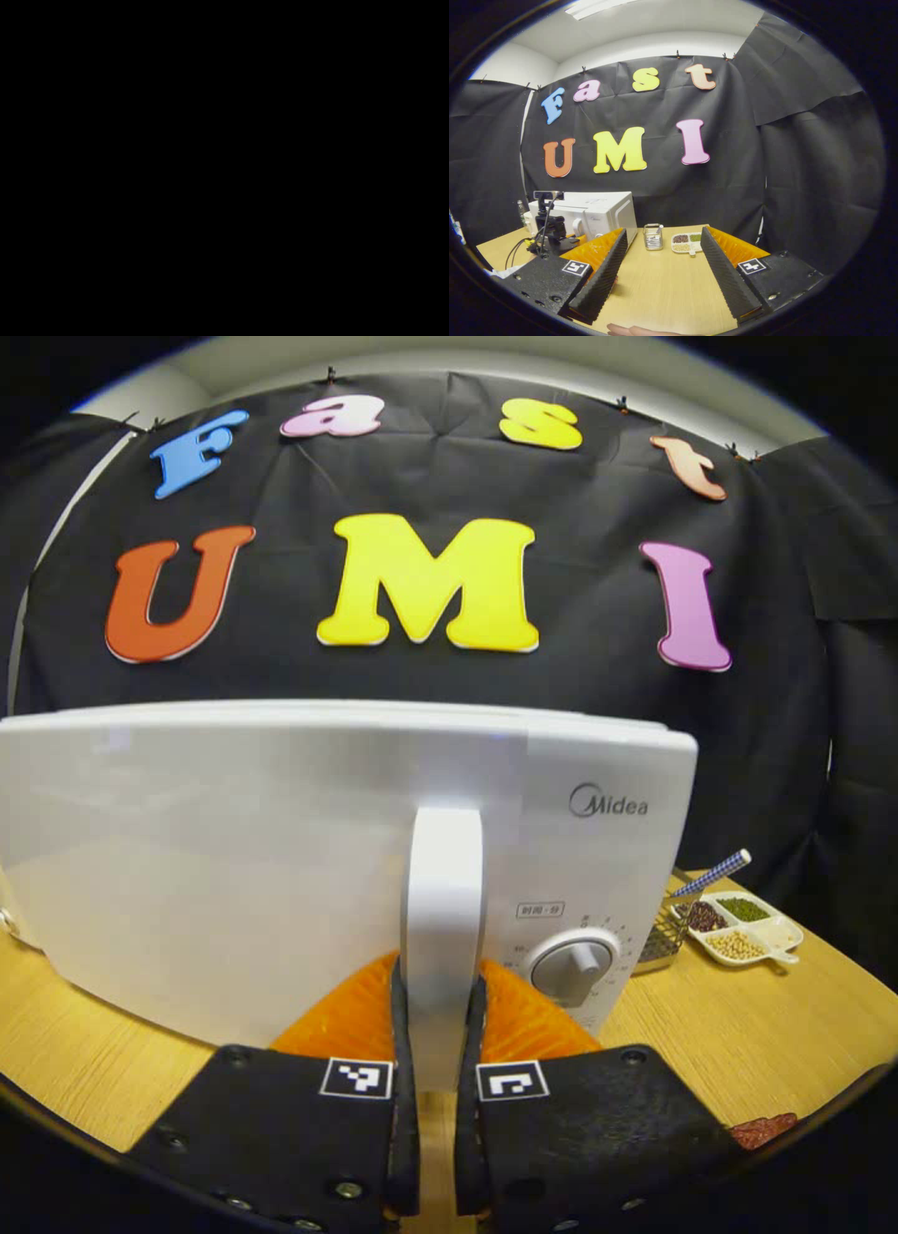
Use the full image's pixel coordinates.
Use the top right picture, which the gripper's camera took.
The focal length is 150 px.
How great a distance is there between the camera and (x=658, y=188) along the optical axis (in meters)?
0.851

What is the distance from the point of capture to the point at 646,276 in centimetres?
34.6

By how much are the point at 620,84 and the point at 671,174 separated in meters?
0.799

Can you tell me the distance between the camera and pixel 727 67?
810 millimetres

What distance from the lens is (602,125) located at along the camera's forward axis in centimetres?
87.3

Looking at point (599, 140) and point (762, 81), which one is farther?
point (599, 140)

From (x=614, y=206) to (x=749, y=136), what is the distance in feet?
2.739

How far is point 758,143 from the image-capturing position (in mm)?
791

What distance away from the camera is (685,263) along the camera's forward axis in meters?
0.426

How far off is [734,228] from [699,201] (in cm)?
32.2

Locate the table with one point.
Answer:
[661, 289]

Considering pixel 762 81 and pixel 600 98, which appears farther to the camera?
pixel 600 98

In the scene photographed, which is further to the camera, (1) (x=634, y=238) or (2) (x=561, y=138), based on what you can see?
(2) (x=561, y=138)

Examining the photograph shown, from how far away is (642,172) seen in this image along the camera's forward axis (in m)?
0.861

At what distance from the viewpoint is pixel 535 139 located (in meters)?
0.746

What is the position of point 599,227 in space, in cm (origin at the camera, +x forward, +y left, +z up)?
(40.2, 23.3, -21.6)

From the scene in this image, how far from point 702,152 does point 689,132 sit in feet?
0.509

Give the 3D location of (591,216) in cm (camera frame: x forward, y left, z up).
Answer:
(40.2, 25.9, -17.9)
